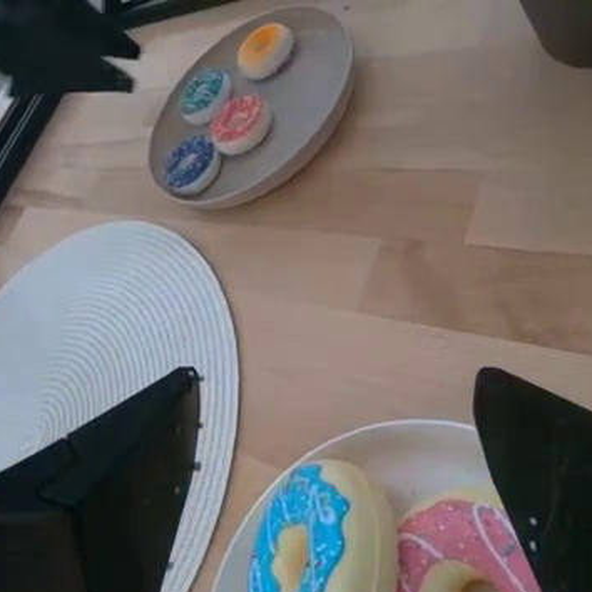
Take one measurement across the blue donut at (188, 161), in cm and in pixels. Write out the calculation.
True span ~ 4.9 cm
Edge pixels: (165, 182), (211, 140)
Span in the image = sqrt((211 - 165)**2 + (182 - 140)**2) = 62 px
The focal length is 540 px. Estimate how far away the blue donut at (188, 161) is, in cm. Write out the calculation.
Depth = focal length * true span / span in the image = 540 * 4.9 / 62 = 42.7 cm
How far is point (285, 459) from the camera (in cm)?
28.7
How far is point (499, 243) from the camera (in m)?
0.28
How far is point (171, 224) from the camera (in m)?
0.43
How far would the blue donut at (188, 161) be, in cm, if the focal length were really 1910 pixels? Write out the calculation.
Depth = focal length * true span / span in the image = 1910 * 4.9 / 62 = 151.0 cm
